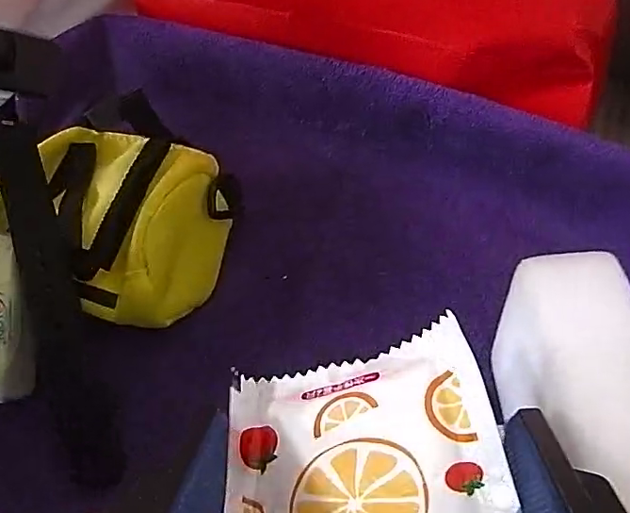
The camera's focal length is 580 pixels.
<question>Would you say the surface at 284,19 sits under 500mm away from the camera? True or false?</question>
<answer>true</answer>
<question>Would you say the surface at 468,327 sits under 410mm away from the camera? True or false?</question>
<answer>true</answer>
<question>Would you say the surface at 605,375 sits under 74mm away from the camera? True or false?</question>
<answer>false</answer>
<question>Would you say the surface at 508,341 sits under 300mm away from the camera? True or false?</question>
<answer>true</answer>
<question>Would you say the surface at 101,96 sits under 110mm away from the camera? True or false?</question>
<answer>false</answer>
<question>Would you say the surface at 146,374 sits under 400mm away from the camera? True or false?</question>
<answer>true</answer>
